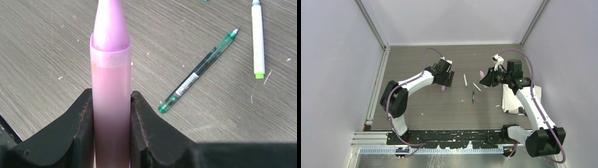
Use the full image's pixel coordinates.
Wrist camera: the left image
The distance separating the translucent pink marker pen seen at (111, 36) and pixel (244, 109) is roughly 24.8 centimeters.
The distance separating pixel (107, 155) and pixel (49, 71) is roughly 32.3 centimeters.
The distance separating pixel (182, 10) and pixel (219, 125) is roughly 13.1 centimeters.
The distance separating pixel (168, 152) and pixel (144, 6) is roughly 30.3 centimeters.
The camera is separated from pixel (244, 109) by 31.7 centimeters.
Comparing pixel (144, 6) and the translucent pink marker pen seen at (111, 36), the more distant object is pixel (144, 6).
